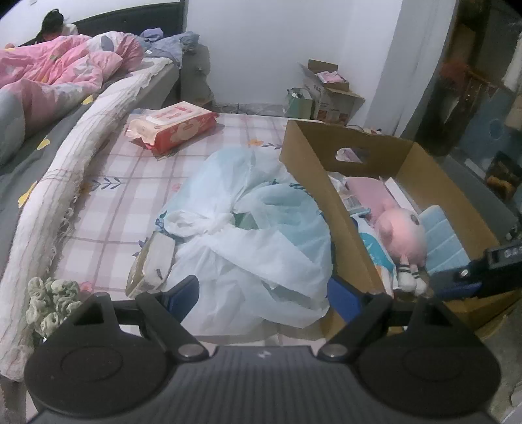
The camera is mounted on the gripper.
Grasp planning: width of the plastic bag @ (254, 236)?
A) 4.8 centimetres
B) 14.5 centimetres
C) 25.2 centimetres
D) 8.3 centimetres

B

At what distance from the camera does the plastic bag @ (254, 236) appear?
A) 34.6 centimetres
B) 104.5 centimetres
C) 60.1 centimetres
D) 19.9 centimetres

D

